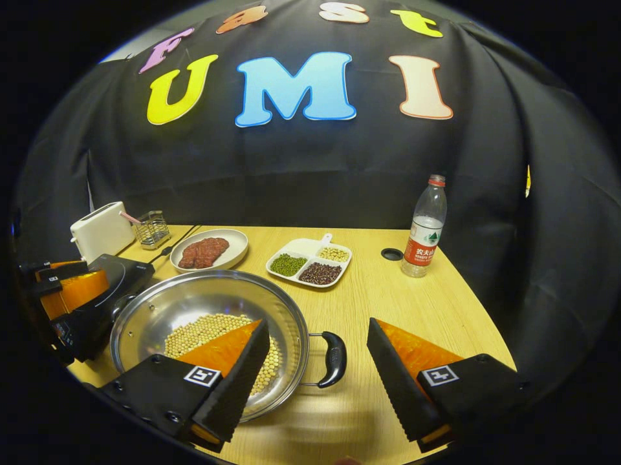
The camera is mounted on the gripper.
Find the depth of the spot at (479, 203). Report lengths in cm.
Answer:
54.0 centimeters
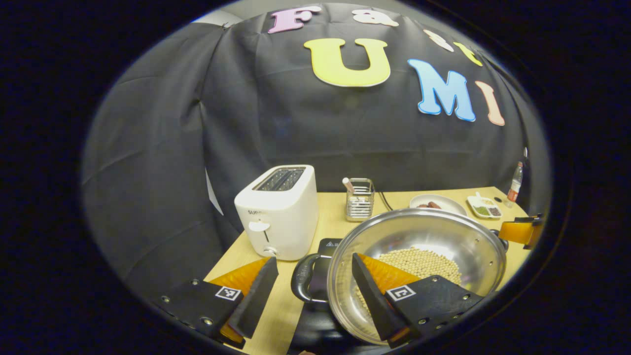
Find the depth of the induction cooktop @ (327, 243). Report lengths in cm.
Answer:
30.8 centimeters
